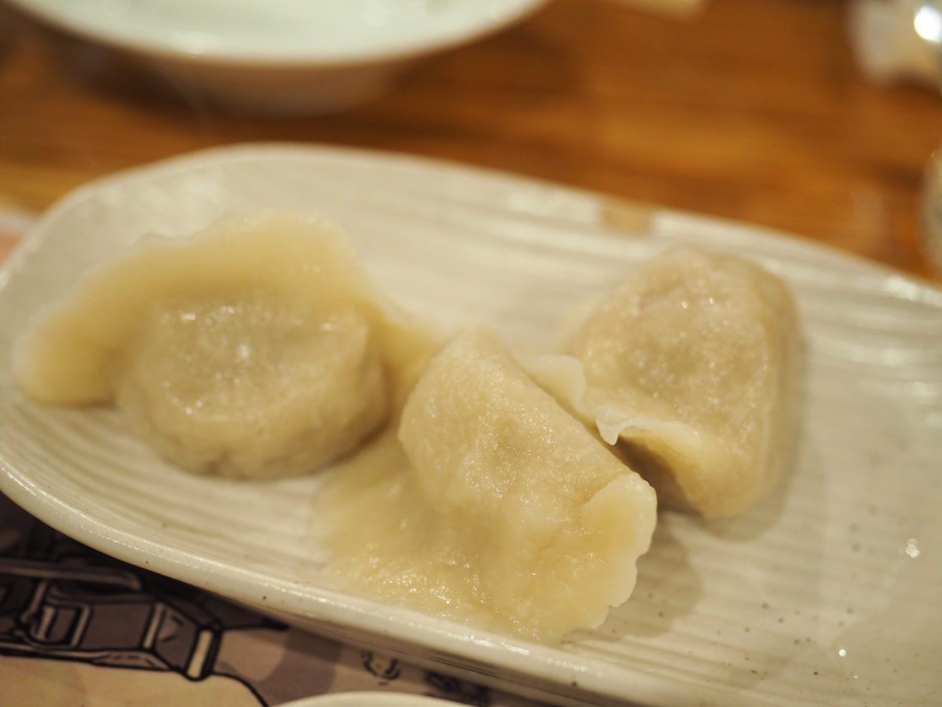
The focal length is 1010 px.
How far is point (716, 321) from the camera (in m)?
0.174
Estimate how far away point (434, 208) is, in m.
0.218
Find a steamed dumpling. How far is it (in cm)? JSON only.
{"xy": [224, 348], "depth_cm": 17.6}
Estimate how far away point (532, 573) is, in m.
0.155
